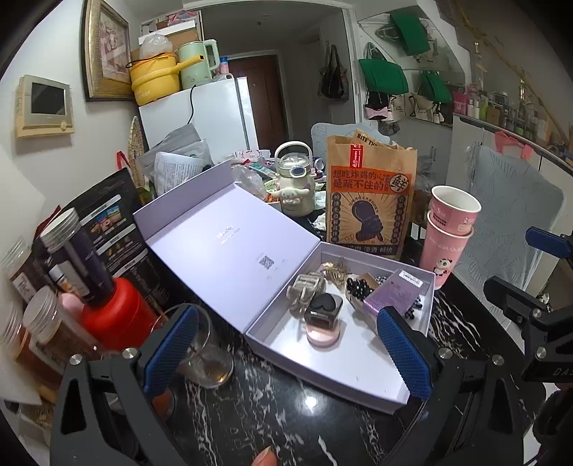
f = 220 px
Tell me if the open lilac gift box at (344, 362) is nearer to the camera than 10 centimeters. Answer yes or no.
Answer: no
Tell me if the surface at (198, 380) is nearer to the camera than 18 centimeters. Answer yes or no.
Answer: no
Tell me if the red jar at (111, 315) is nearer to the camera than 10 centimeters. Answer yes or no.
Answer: no
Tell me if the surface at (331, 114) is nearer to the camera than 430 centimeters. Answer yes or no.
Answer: yes
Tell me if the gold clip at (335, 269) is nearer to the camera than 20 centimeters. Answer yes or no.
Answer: no
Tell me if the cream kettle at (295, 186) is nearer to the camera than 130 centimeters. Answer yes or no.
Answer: yes
